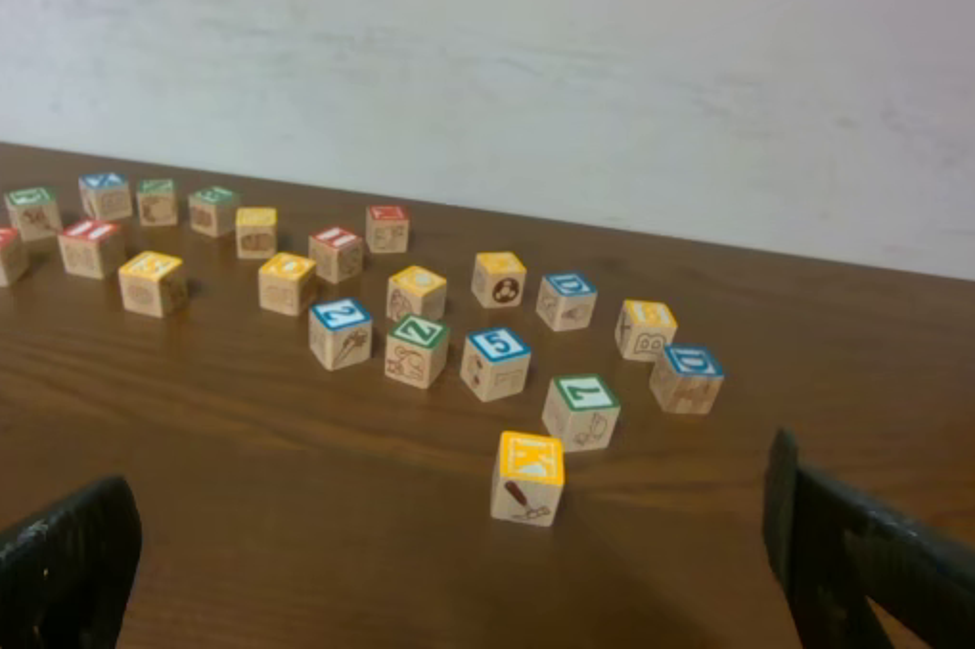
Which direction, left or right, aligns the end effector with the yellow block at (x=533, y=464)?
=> Right.
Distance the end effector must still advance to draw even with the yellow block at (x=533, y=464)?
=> 16.0 centimeters.
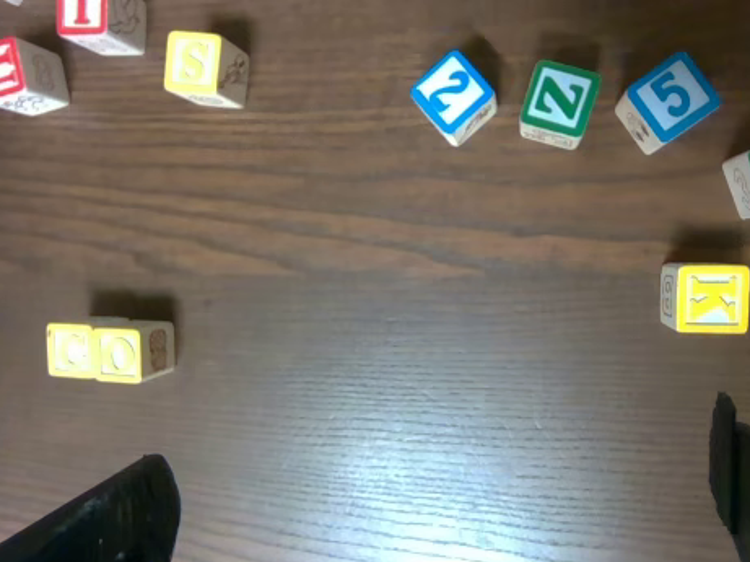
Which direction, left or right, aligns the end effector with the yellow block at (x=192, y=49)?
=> Left.
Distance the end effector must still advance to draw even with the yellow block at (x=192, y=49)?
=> 22.0 centimeters.
